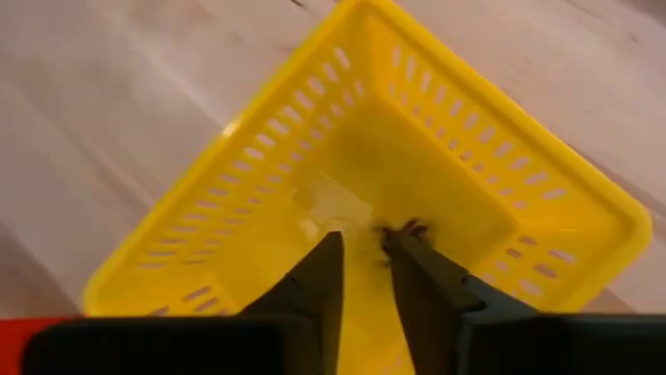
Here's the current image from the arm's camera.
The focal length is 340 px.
(1) What is the distance between the camera and the yellow basket seen at (x=380, y=139)? (Unit: centimetres) Number only.
Solution: 15.6
(2) Shift the hand to face the yellow basket seen at (x=380, y=139): how much over and up or down? (Unit: centimetres)
Solution: right by 0.8, up by 2.2
